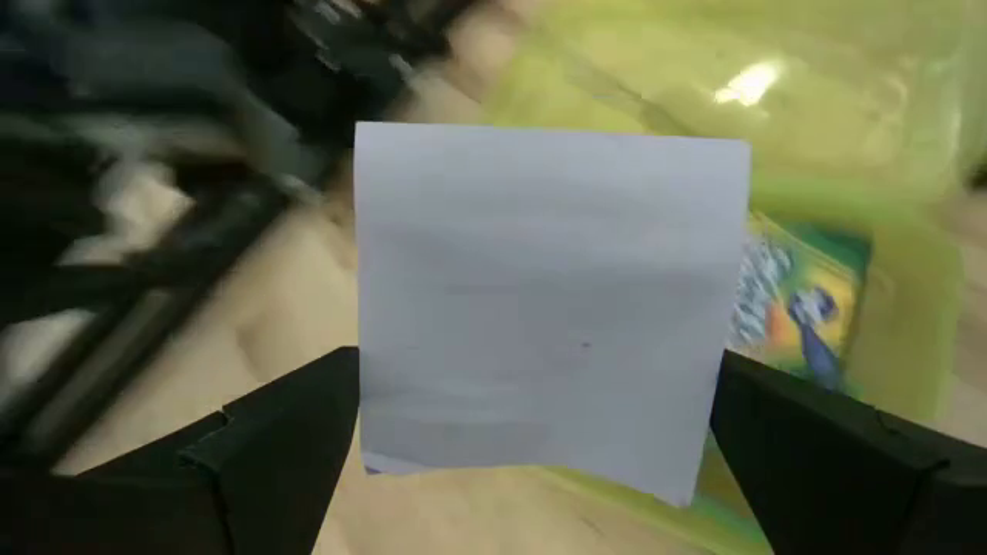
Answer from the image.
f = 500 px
**Question:** Sighting down the gripper, is the translucent yellow-green plastic box @ [566, 91] within 0.032 m of that line?
**Answer:** no

**Question:** Tell me how much farther the gripper must advance to line up with the translucent yellow-green plastic box @ [566, 91]. Give it in m.
**Answer:** ~0.230 m

